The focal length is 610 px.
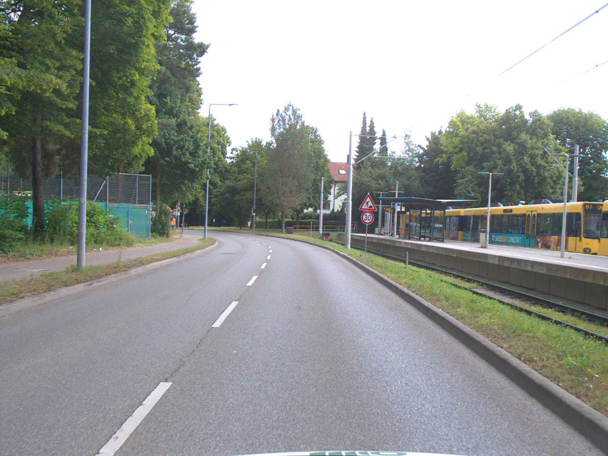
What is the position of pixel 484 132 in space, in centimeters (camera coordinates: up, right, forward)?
(989, 1962, 6586)

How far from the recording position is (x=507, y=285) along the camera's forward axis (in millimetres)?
22515

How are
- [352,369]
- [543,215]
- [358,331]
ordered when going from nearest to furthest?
1. [352,369]
2. [358,331]
3. [543,215]

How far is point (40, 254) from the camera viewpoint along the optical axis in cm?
2072

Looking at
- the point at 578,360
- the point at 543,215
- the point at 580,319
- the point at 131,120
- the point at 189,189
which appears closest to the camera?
the point at 578,360

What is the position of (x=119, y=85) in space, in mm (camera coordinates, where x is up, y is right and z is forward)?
(4775, -6464, 21776)

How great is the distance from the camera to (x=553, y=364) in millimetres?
6012

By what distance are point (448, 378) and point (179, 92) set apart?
39.1 m

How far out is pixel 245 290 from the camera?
14.0m

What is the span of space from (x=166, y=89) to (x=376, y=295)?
32815 mm

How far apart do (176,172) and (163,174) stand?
37.8 inches

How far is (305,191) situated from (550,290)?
173ft

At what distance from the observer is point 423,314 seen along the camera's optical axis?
10402 mm

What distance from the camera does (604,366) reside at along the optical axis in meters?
6.01

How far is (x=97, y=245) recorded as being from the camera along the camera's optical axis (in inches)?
1035

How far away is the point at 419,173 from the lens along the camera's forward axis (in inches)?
3125

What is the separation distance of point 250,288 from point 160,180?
29.8 m

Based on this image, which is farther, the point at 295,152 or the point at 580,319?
the point at 295,152

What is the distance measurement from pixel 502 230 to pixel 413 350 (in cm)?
3465

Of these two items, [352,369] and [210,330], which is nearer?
[352,369]

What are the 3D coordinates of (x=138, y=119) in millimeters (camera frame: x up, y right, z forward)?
(3455, -5529, 20729)

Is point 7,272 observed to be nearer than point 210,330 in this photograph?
No

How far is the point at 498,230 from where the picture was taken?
4047 cm
